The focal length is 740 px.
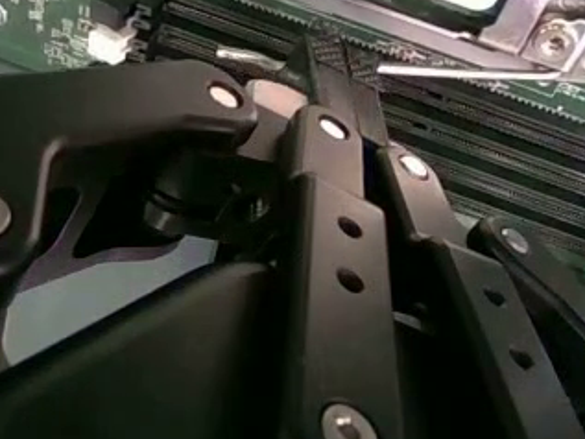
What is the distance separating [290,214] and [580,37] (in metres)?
0.09

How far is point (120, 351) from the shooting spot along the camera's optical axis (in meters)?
0.07

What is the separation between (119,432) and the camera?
6.3cm

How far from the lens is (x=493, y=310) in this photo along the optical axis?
0.304 ft

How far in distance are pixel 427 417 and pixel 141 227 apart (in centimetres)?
5.0

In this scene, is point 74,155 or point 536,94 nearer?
point 74,155

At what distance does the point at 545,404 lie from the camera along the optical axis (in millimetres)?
81

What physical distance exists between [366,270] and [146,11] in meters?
0.10

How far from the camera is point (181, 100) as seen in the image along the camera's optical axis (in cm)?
10.5

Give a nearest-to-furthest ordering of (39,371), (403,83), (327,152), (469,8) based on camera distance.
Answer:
(39,371) < (327,152) < (469,8) < (403,83)

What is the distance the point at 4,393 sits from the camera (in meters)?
0.06

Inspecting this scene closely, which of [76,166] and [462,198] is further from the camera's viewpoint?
[462,198]

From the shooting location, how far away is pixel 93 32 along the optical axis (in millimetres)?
165

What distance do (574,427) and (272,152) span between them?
5.7cm

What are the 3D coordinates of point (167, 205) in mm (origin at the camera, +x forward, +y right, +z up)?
(108, -18, 2)

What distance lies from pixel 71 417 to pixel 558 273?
8.3cm

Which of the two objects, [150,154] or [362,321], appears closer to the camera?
[362,321]

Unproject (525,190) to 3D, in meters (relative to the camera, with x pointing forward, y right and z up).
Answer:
(0.190, 0.059, 0.008)

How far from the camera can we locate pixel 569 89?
0.17m

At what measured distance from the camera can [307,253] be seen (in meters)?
0.09

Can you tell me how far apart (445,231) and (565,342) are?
2.3cm

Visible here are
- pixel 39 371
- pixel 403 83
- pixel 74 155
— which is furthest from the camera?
pixel 403 83

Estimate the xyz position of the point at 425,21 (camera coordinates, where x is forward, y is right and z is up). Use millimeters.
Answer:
(156, 29, 43)
